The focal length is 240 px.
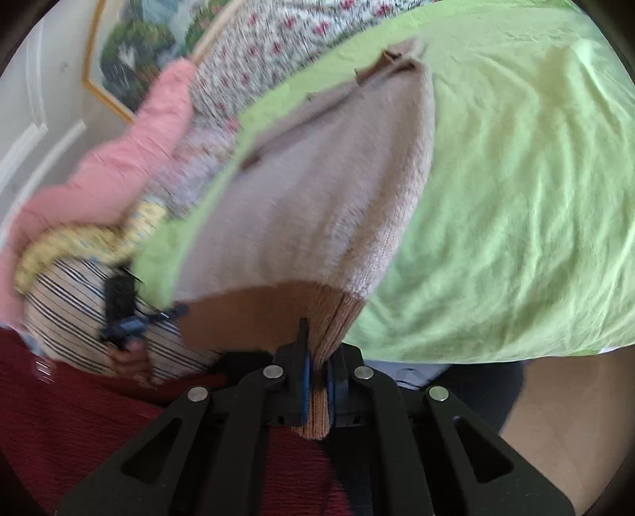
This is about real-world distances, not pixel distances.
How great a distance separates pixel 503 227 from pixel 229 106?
97.4 centimetres

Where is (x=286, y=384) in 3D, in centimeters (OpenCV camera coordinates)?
(-0.9, 4.3, 7.6)

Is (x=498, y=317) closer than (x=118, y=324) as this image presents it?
Yes

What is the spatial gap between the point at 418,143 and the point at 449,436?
4.91 inches

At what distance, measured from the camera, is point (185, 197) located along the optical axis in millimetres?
743

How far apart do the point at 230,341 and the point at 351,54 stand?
68.3 cm

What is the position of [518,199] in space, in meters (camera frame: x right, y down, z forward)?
(0.132, -0.038, 0.114)

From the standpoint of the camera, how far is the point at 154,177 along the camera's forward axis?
719mm

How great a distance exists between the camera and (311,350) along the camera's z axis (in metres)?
0.098

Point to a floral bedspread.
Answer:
[278,48]

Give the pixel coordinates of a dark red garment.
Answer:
(79,404)

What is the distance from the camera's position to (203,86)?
69.7 centimetres

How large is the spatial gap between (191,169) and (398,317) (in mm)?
858

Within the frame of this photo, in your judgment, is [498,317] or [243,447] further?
[498,317]

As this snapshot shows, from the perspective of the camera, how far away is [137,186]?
2.224ft

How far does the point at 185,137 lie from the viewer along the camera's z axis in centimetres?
79.5

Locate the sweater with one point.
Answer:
[317,207]

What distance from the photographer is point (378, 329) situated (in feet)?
0.420

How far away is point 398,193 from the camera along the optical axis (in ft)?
0.335

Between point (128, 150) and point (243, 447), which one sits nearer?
point (243, 447)
